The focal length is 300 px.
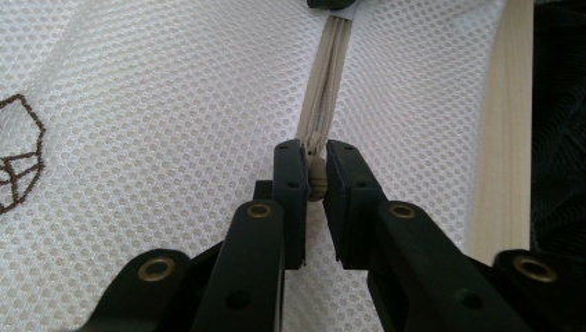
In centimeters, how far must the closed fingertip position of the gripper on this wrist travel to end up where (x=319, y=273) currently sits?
4.1

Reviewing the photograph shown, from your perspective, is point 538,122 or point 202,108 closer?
point 202,108

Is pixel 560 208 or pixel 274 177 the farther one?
pixel 560 208

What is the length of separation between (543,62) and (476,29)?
0.059m

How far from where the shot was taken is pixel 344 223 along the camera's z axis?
8.1 cm

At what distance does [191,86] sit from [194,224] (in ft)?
0.203

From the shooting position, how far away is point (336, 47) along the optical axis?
0.491 feet

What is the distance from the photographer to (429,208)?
0.438 ft

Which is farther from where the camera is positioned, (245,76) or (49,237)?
(245,76)

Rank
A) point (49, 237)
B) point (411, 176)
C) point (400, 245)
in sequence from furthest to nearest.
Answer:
point (411, 176)
point (49, 237)
point (400, 245)

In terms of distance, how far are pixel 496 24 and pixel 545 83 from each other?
1.92 inches

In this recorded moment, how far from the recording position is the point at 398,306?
67 mm

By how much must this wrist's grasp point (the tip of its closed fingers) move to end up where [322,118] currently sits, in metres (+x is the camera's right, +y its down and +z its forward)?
(0.003, -0.023, 0.022)

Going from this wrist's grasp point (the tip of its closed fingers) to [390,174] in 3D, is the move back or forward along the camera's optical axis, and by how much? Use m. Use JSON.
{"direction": "forward", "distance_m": 0.024}

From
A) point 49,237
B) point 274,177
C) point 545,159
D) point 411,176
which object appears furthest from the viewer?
point 545,159

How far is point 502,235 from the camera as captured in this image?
13.4cm

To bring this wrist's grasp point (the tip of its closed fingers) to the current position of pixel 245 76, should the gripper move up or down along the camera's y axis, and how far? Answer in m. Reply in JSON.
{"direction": "up", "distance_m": 0.044}

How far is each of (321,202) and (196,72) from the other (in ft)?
0.269

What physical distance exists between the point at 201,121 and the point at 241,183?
3.3cm

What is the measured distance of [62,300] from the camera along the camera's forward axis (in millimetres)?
106

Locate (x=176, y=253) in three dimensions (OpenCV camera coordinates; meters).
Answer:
(-0.025, 0.019, 0.063)

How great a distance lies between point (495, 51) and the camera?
6.42 inches

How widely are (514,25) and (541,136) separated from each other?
65 millimetres

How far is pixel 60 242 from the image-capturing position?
0.111 meters

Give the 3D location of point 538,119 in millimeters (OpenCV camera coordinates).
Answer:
(139, -26, 168)

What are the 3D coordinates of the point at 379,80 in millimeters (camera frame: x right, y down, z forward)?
(43, -42, 148)

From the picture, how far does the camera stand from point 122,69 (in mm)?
133
